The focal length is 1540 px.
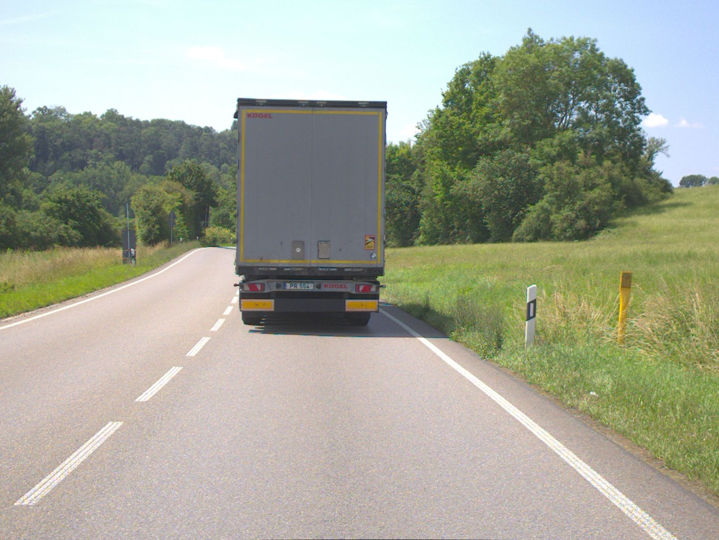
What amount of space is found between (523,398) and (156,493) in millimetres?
6660

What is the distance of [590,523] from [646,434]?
4198mm

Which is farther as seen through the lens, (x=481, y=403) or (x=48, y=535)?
(x=481, y=403)

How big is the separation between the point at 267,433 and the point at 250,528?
13.6 feet

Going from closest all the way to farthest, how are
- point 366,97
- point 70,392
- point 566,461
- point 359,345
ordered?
point 566,461, point 70,392, point 359,345, point 366,97

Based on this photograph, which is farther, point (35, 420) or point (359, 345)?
point (359, 345)

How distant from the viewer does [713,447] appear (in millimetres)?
11333

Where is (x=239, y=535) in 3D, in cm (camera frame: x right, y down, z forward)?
(-64, 140, 819)

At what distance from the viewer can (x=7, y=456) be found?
10964 millimetres

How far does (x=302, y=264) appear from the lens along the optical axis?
2572 cm

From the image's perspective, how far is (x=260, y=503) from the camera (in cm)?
913

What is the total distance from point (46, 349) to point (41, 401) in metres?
6.88

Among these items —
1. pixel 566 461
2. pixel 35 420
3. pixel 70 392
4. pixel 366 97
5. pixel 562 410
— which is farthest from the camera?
pixel 366 97

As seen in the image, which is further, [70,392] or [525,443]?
[70,392]

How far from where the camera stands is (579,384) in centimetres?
1627

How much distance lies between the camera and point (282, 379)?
689 inches

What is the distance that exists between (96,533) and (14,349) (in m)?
13.6

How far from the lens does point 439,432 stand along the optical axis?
1272 cm

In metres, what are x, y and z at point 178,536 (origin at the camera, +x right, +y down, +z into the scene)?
(-0.94, 1.37, 8.00)

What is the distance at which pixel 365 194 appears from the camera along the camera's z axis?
1009 inches

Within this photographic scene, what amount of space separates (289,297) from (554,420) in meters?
12.8

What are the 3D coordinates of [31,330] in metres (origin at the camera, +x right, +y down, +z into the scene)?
(-5.38, 0.99, 25.30)

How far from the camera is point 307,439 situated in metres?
12.1
